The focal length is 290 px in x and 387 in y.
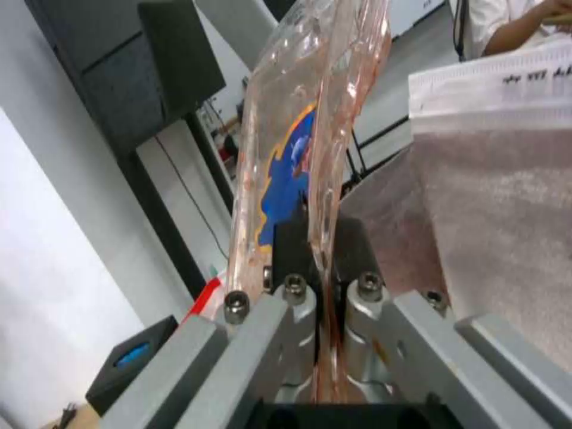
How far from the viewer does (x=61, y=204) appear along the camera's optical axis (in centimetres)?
64.8

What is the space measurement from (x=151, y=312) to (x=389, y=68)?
253.1cm

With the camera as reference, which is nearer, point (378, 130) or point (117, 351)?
point (117, 351)

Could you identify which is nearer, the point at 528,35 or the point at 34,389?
the point at 34,389

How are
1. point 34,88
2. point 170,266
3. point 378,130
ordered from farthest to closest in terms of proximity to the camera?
point 378,130
point 170,266
point 34,88

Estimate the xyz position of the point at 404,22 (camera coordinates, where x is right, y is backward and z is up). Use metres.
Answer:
(0.986, -2.395, 1.211)

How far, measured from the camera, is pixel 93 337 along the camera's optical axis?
2.528 ft

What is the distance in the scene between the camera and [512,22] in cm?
130.5

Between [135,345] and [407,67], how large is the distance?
271.0cm

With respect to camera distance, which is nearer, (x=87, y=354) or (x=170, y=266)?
(x=87, y=354)

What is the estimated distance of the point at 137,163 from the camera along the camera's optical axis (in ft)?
2.514

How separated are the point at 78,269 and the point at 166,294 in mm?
243

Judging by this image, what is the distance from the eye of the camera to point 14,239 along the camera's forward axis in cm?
67.4

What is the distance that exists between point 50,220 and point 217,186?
0.685 meters

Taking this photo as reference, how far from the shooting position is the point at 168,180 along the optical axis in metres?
0.989

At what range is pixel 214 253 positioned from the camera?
3.681 ft

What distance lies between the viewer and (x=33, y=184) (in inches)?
24.75

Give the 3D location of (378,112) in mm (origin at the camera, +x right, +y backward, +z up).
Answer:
(875, -2765, 743)

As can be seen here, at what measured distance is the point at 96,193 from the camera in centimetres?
73.9

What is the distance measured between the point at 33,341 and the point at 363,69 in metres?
1.016

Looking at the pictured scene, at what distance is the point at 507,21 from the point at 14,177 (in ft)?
6.208

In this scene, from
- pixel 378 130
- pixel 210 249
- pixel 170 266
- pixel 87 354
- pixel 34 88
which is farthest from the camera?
pixel 378 130

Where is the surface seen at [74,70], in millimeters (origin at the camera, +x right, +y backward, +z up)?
(-486, -655, 249)
